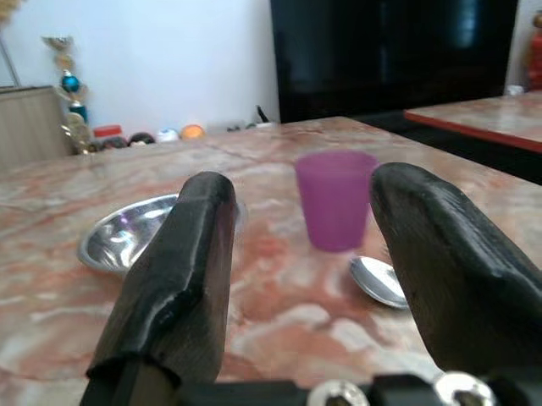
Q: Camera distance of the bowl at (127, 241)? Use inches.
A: 12.5 in.
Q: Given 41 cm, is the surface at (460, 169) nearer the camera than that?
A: No.
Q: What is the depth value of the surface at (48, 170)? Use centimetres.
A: 78.8 cm.
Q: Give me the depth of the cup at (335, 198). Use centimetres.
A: 28.5 cm.
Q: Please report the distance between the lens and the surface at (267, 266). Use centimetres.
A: 31.3 cm.
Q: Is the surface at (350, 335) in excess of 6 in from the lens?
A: Yes.
